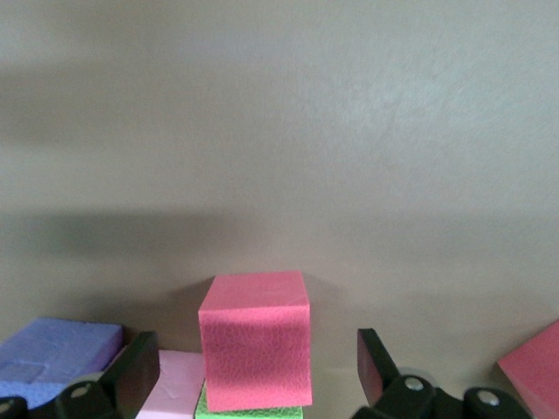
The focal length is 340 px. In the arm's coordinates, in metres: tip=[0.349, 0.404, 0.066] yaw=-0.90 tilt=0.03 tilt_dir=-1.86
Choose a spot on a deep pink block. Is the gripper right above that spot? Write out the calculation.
Deep pink block: pixel (255, 339)
Spot straight below the gripper: (260, 324)
Error right in the picture ≈ -0.003 m
Error up in the picture ≈ -0.008 m
Picture right, in the arm's axes = (cos(yaw), sin(yaw)) = (cos(-0.90), sin(-0.90)) = (0.622, -0.783)
Picture up, in the arm's axes = (-sin(yaw), cos(yaw)) = (0.783, 0.622)
Move = error right × picture right + error up × picture up = -0.003 × (0.622, -0.783) + (-0.008) × (0.783, 0.622) = (-0.008, -0.003) m
Goal = tip + move = (0.349, 0.404) + (-0.008, -0.003) = (0.341, 0.401) m
Length of the move = √((-0.008)² + (-0.003)²) = 0.009 m
Lined up (within 0.02 m)? 0.009 < 0.02, so yes
